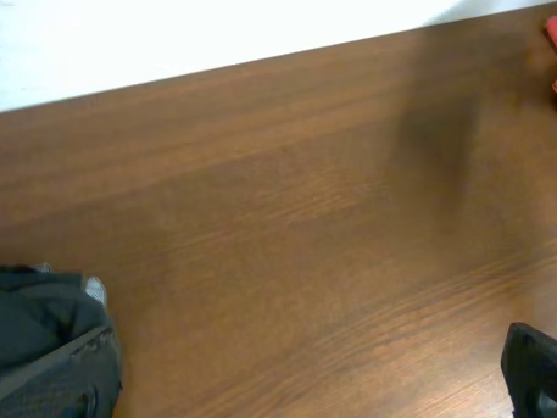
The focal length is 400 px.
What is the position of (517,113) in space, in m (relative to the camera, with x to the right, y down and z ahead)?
(0.367, -0.146, 0.573)

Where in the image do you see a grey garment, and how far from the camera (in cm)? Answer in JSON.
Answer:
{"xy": [7, 345], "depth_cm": 27.9}

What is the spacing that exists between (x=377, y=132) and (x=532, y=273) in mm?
265

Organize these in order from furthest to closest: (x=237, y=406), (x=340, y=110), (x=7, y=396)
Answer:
1. (x=340, y=110)
2. (x=237, y=406)
3. (x=7, y=396)

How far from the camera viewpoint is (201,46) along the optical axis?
513mm

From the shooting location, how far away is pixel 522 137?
55.4 cm

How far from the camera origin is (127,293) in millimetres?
411

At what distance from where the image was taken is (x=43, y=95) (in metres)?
0.490

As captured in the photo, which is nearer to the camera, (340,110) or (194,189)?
(194,189)

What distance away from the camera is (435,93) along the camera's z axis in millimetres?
574

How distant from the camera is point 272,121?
0.521 meters

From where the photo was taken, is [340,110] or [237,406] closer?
[237,406]

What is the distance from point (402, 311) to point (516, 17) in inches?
24.02

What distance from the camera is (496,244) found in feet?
1.545

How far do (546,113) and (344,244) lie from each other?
1.356 feet

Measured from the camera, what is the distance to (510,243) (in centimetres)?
47.4

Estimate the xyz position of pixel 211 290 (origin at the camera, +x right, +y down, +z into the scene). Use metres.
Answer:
(-0.068, 0.084, 0.418)

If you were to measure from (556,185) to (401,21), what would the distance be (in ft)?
1.119
